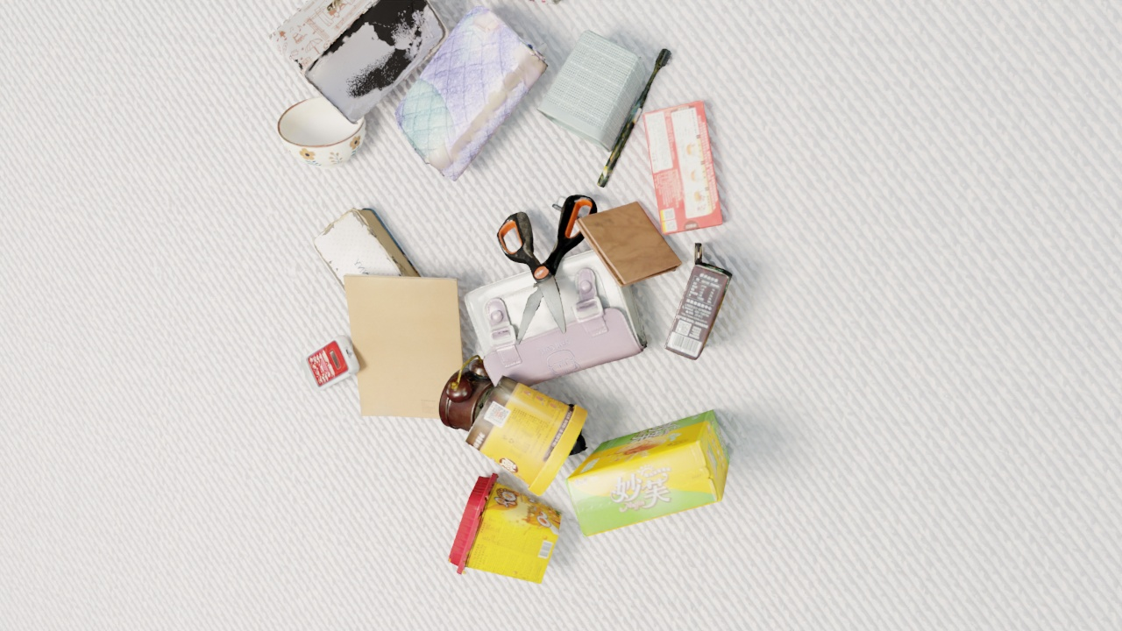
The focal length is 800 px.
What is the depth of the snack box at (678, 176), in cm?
98.9
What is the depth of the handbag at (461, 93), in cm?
101.3
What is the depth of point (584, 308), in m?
0.97
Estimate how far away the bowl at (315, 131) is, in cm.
108.0
